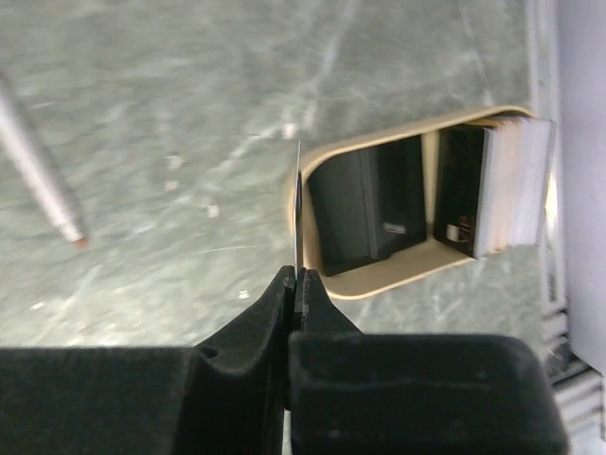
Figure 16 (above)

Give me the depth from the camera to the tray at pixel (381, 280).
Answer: Maybe 11.3in.
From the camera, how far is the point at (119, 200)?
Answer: It's 10.5in away.
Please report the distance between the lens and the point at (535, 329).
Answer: About 15.1in from the camera.
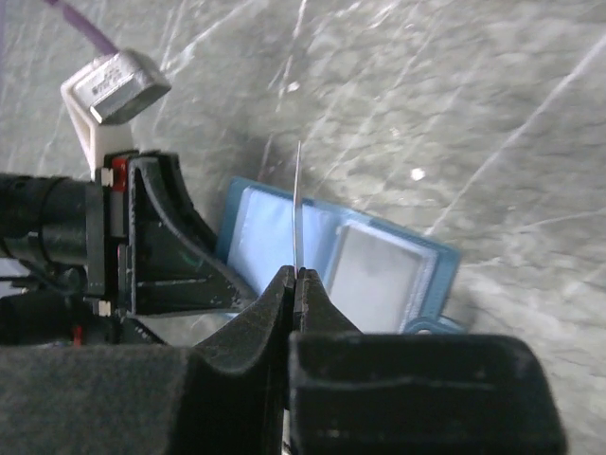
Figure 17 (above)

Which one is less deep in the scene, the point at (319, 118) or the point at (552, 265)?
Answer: The point at (552, 265) is the nearer one.
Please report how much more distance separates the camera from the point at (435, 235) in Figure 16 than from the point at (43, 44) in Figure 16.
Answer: Depth difference is 3.2in.
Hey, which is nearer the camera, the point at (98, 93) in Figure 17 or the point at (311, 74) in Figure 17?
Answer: Closer: the point at (98, 93) in Figure 17
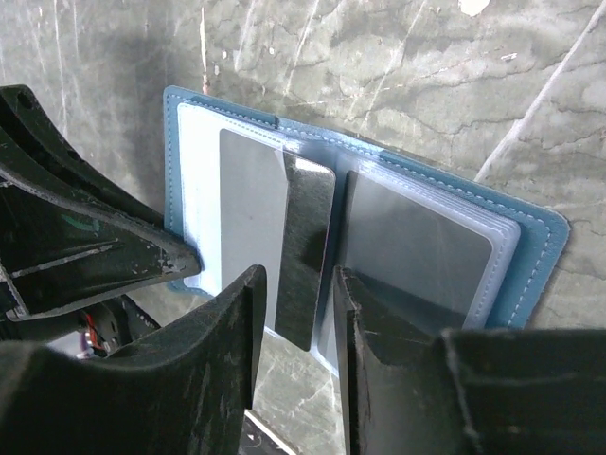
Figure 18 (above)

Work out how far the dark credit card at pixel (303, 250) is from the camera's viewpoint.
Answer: It's about 6.0in away.
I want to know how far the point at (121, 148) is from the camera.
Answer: Its depth is about 10.6in.
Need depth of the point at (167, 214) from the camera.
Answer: It's roughly 8.0in from the lens.
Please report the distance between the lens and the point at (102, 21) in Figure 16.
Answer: It's roughly 9.4in from the lens.
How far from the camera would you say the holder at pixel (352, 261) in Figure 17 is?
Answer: It's about 10.7in away.
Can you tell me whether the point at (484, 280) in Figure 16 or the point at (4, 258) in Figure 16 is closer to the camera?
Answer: I'd say the point at (4, 258) in Figure 16.
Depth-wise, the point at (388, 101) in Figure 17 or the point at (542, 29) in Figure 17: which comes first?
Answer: The point at (542, 29) in Figure 17 is the nearer one.
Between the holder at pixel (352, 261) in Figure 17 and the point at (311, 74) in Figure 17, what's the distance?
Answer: ~5.1in
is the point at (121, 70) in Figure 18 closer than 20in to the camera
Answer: Yes
